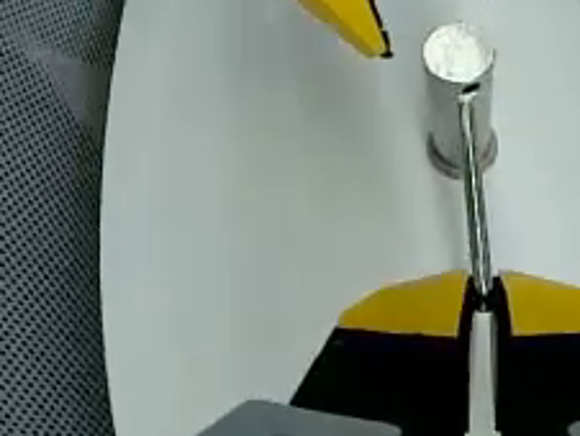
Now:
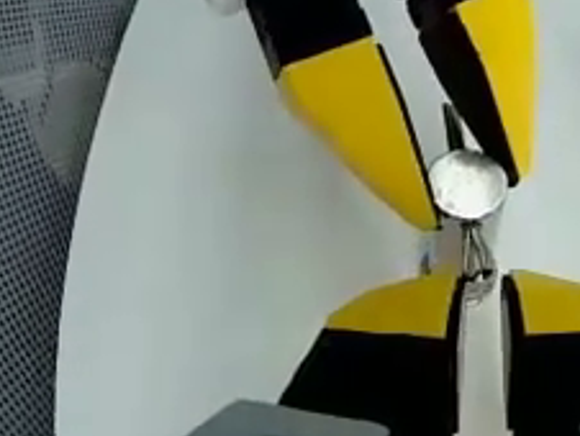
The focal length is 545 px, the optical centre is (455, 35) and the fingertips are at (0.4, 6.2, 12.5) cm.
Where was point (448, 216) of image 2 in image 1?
[443, 81]
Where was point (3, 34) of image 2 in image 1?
[17, 0]
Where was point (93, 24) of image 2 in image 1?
out of view
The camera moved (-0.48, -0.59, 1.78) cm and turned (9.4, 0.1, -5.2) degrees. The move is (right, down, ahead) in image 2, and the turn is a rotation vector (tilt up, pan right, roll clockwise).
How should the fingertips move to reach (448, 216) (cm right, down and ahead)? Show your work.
Same point in image 1: (443, 81)
Lens distortion: too large to triangulate
Depth by eye ≈ 12.4 cm
Right of the camera ≈ -0.2 cm
Down from the camera ≈ 4.3 cm
From the fingertips = (right, down, depth) - fingertips = (-0.2, 4.3, 12.4) - (0.4, 6.2, 12.5) = (-0.6, -1.9, -0.1) cm
Would the fingertips close on that exact spot? no
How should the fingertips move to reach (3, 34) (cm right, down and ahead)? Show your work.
Same point in image 1: (17, 0)
Lens distortion: too large to triangulate
Depth by eye ≈ 19.2 cm
Right of the camera ≈ -21.5 cm
Down from the camera ≈ -0.1 cm
From the fingertips = (right, down, depth) - fingertips = (-21.5, -0.1, 19.2) - (0.4, 6.2, 12.5) = (-21.9, -6.3, 6.7) cm
Would the fingertips close on that exact spot? no
